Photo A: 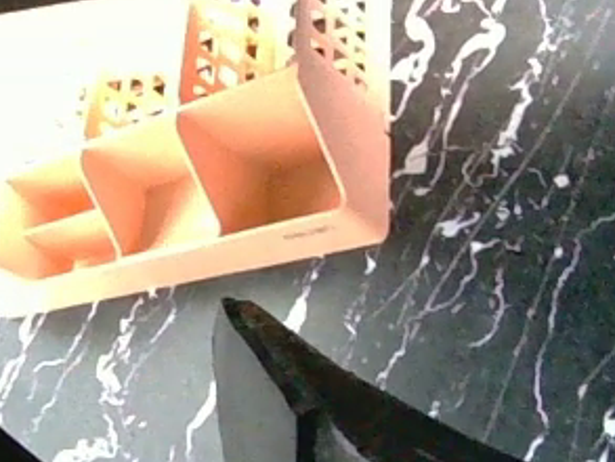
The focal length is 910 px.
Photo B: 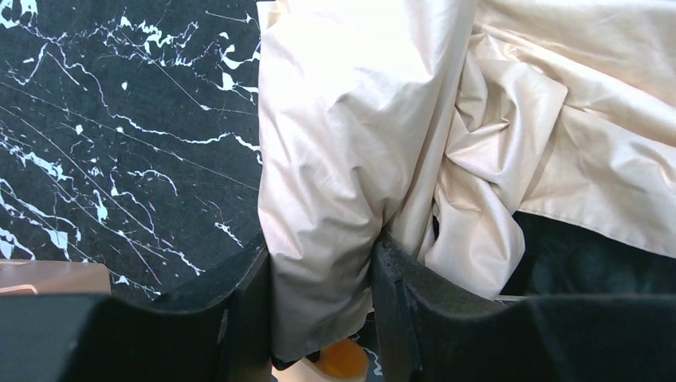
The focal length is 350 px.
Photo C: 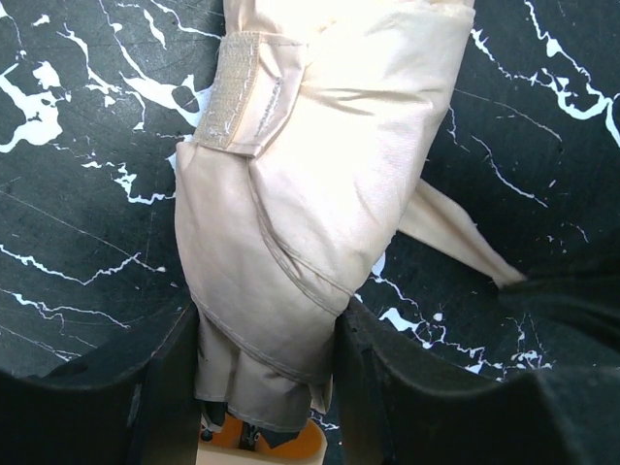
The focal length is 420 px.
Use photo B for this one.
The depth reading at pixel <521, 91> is 12.3 cm.
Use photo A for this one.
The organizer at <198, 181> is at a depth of 51.5 cm.
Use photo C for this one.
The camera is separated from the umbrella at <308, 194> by 10.2 cm.
